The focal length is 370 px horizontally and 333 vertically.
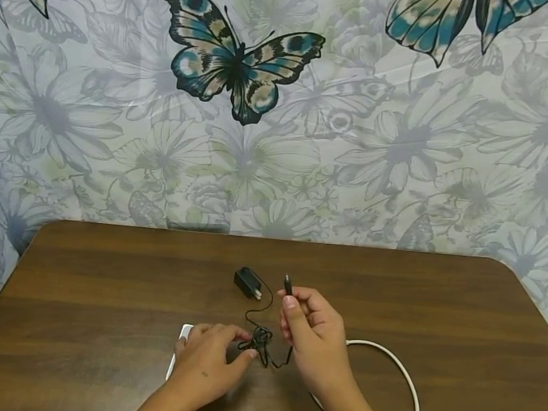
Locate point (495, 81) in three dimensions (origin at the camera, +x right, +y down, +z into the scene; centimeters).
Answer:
(32.1, -20.1, 58.0)

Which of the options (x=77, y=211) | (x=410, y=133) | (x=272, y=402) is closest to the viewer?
(x=272, y=402)

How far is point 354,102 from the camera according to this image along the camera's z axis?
580 millimetres

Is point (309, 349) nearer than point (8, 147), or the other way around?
point (309, 349)

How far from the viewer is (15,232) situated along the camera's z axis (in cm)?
69.3

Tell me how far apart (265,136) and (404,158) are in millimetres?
242

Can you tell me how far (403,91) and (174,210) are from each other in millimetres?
494

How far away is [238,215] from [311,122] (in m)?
0.26

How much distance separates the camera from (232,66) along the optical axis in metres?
0.54

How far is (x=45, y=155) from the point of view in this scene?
24.32 inches

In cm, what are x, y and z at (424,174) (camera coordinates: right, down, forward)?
(26.6, -6.3, 70.2)

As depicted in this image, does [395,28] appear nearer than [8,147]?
Yes

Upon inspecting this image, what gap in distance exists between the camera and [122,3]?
0.44 m

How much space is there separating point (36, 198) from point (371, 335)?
69.7 centimetres

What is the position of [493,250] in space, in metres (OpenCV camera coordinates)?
(0.496, 0.113, 0.923)

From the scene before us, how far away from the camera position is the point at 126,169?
2.081 ft

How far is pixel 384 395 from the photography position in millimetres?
595

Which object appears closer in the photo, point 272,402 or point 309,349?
point 309,349

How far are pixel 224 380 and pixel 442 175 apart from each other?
53.2 centimetres

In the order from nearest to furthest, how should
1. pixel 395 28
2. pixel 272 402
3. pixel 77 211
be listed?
pixel 395 28 → pixel 272 402 → pixel 77 211

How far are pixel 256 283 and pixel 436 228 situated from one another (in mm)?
393

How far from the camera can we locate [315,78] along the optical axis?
1.826 ft

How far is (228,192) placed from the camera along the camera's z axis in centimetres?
73.5
